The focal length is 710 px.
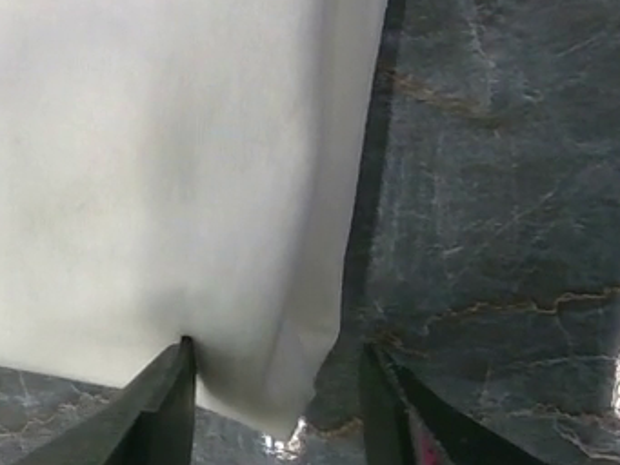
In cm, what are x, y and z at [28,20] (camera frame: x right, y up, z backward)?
(-5.7, 4.3, -14.2)

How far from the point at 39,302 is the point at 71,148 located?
34mm

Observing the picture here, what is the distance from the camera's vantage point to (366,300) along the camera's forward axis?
0.499 feet

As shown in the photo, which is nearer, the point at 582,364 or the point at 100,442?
the point at 100,442

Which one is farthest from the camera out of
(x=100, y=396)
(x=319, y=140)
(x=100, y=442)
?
(x=100, y=396)

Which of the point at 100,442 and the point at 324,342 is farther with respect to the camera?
the point at 324,342

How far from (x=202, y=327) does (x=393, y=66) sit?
0.07m

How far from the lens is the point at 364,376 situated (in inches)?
5.37

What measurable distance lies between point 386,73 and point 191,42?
0.131 ft

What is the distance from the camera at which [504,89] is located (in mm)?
139

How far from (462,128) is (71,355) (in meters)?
0.10

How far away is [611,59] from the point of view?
133 millimetres

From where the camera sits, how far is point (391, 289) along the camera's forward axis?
0.15 m

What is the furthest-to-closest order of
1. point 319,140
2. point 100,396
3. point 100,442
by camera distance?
point 100,396 > point 319,140 > point 100,442

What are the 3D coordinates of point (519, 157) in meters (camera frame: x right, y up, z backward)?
(0.040, 0.014, -0.139)

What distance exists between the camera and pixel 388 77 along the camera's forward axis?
146 mm

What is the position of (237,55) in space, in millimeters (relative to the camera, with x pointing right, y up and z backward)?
(-13, 32, -129)

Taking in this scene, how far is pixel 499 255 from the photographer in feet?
0.47

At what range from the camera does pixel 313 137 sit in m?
0.13

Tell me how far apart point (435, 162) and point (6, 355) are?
10.2cm

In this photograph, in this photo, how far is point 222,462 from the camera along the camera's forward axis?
6.60 inches

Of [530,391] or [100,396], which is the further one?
[100,396]

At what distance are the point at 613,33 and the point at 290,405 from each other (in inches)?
3.75
